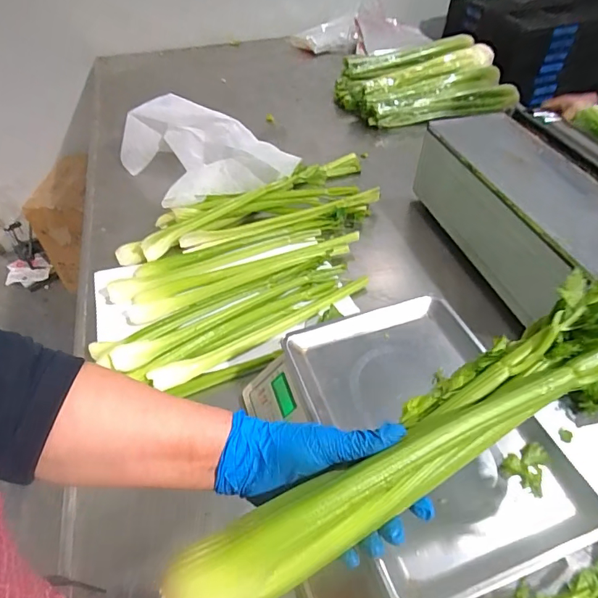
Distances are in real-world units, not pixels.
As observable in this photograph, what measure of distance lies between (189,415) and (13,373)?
12.7cm

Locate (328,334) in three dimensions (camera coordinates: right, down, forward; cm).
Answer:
(3.9, 4.8, 60.2)

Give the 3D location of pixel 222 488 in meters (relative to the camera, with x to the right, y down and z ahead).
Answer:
(-0.062, 0.154, 0.362)

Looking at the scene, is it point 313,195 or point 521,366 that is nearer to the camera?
point 521,366

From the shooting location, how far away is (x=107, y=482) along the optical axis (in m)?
0.345

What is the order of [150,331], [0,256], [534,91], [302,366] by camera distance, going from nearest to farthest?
[302,366] → [150,331] → [534,91] → [0,256]

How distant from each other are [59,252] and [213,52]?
922 millimetres

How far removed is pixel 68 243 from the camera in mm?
1654

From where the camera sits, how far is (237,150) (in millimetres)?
936

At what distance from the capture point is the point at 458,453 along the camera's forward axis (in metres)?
0.360

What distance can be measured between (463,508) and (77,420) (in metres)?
0.381

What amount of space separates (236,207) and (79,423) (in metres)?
0.653

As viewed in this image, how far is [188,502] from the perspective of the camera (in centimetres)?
58.9

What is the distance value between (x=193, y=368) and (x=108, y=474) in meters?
0.340

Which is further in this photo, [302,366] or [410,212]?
[410,212]

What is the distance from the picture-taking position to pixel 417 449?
1.081 feet

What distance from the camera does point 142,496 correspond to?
0.590 meters

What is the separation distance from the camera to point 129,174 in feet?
3.530

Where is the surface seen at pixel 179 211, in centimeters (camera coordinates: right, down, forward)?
(-24.1, -17.6, 90.6)

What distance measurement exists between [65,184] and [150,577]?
1369mm

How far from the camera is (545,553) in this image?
1.371 feet

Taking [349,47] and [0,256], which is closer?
[349,47]

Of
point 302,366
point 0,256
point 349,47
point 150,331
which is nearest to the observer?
point 302,366
